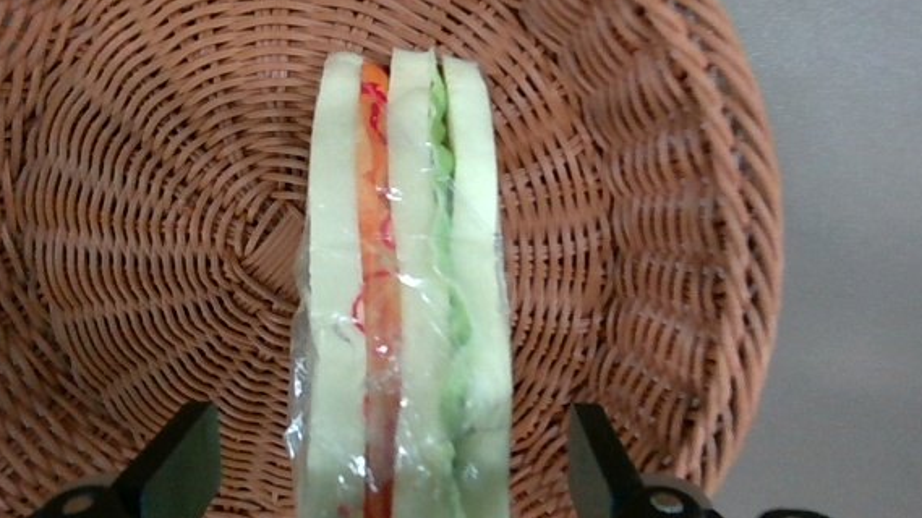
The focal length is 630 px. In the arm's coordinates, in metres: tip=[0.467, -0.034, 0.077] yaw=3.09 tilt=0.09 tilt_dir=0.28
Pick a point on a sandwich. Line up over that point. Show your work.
Sandwich: pixel (401, 335)
Where the gripper would land: (398, 416)
Gap right in the picture ≈ 0.004 m
Gap up in the picture ≈ 0.029 m
Picture right, in the arm's axes = (cos(yaw), sin(yaw)) = (cos(3.09), sin(3.09)) = (-0.999, 0.052)
Picture up, in the arm's axes = (-sin(yaw), cos(yaw)) = (-0.052, -0.999)
Move = gap right × picture right + gap up × picture up = 0.004 × (-0.999, 0.052) + 0.029 × (-0.052, -0.999) = (-0.006, -0.029) m
Target = tip + move = (0.467, -0.034) + (-0.006, -0.029) = (0.461, -0.063) m
Length of the move = √((-0.006)² + (-0.029)²) = 0.030 m
Lined up to begin with (within 0.02 m)? 0.030 ≥ 0.02, so no
